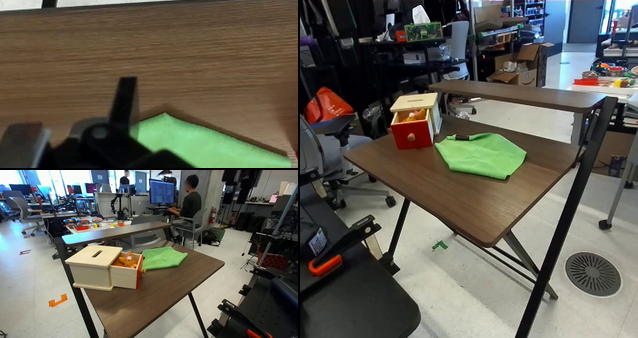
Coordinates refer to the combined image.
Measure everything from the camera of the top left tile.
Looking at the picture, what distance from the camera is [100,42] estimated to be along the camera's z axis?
1.585 ft

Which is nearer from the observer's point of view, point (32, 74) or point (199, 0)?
point (199, 0)

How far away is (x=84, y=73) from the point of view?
503 millimetres

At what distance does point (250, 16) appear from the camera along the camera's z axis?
1.500 feet

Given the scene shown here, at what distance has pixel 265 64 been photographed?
49.0 centimetres

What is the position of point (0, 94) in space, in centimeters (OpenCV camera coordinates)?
(-18.2, 1.2, 52.3)

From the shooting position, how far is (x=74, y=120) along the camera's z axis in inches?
21.02

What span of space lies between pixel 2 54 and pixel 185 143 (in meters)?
0.250

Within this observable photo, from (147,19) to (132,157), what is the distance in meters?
0.379

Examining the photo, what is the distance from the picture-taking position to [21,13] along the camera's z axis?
1.559 feet

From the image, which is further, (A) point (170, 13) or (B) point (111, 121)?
(A) point (170, 13)

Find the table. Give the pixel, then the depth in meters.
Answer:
[216, 39], 0.474 meters

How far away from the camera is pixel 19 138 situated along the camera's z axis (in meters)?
0.111

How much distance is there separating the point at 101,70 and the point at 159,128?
0.342ft

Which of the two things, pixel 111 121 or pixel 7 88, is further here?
pixel 7 88

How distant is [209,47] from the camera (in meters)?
0.481

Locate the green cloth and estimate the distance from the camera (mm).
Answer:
(210, 151), 539 mm

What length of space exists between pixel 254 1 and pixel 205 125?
7.01 inches

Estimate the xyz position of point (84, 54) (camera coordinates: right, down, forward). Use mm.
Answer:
(-76, -36, 492)
